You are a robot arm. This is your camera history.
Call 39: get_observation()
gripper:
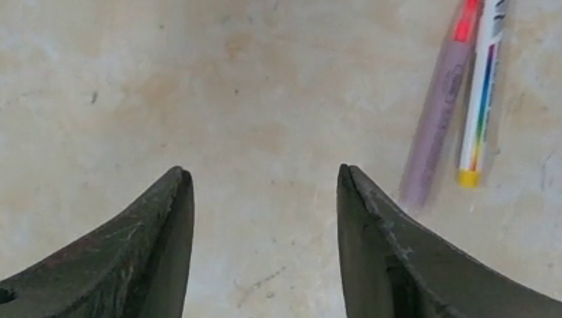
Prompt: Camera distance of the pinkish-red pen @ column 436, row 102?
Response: 26.9 centimetres.

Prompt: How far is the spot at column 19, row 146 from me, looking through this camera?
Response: 34.0 centimetres.

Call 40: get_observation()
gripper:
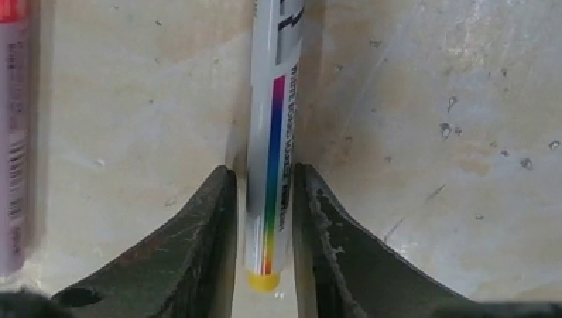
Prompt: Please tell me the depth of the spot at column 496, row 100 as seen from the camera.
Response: 13.5 centimetres.

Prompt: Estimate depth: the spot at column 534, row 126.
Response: 13.7 centimetres.

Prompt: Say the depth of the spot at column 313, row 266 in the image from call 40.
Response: 9.1 centimetres.

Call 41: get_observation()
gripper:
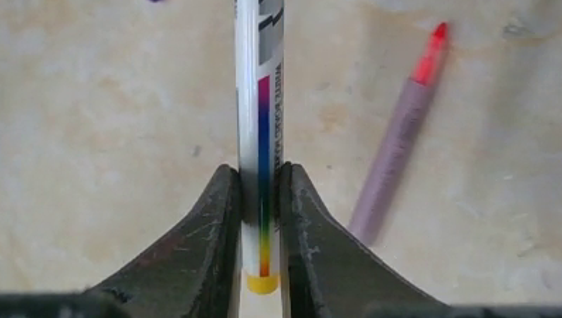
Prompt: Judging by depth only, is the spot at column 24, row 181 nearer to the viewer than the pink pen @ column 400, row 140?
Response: No.

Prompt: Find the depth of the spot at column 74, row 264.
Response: 39.2 centimetres.

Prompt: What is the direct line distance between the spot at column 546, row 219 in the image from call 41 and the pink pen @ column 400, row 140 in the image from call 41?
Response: 6.3 centimetres.

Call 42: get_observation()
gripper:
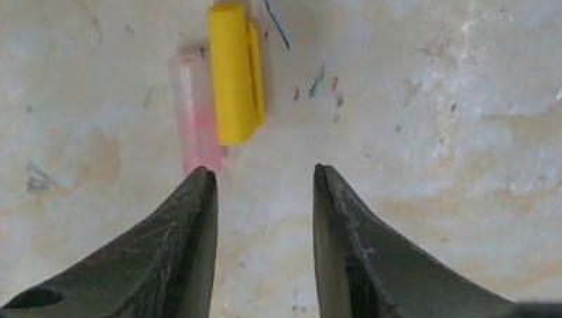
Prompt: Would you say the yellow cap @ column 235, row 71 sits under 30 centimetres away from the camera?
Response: Yes.

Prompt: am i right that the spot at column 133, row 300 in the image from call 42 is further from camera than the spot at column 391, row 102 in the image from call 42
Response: No.

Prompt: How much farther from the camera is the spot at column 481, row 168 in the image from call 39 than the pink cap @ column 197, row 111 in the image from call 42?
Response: 8.1 centimetres.

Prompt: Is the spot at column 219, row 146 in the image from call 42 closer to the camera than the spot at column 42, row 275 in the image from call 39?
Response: No.

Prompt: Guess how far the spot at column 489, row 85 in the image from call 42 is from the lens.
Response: 18.3 centimetres.

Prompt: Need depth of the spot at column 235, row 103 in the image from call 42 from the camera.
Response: 18.2 centimetres.

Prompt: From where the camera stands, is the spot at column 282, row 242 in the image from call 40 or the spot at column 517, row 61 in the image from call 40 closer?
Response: The spot at column 517, row 61 in the image from call 40.

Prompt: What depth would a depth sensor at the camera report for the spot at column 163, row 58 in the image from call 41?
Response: 33.6 centimetres.

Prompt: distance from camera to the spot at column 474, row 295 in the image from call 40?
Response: 16.7 centimetres.

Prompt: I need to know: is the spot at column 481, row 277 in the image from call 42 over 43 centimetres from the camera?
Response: No.

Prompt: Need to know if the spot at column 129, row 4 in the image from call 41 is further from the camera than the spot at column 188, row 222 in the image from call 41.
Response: Yes.

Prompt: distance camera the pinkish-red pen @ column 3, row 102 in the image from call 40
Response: 14.1 centimetres.

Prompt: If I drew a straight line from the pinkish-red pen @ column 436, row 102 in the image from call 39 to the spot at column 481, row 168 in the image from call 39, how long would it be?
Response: 3.4 centimetres.

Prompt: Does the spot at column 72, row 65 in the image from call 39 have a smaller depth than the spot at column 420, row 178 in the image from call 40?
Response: No.

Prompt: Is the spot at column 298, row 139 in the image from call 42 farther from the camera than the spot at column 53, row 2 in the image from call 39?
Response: No.

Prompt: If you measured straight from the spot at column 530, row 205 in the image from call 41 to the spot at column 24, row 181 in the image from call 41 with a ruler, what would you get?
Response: 32.9 centimetres.

